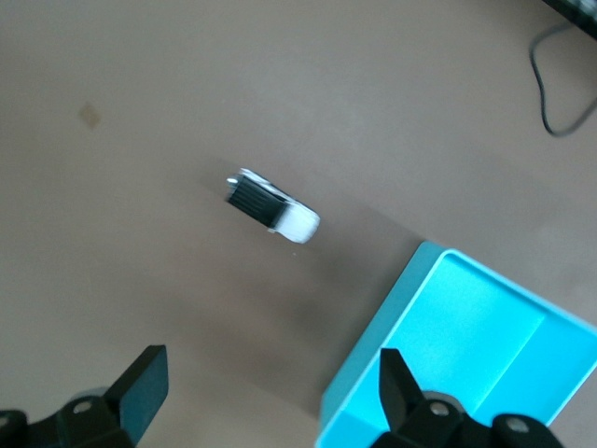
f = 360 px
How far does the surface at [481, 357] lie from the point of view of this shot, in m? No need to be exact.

0.55 metres

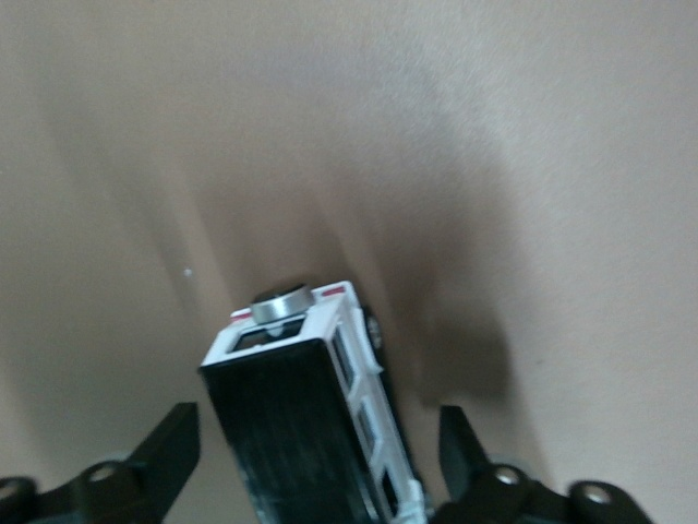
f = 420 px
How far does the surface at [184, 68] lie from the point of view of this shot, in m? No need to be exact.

0.16 metres

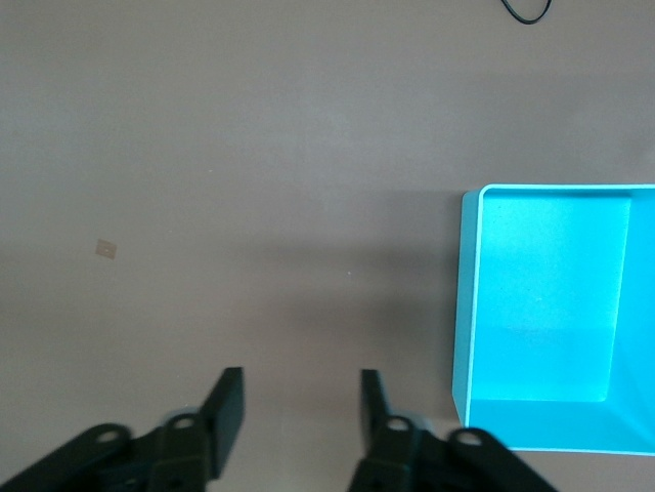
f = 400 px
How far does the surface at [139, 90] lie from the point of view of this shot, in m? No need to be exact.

0.53 metres

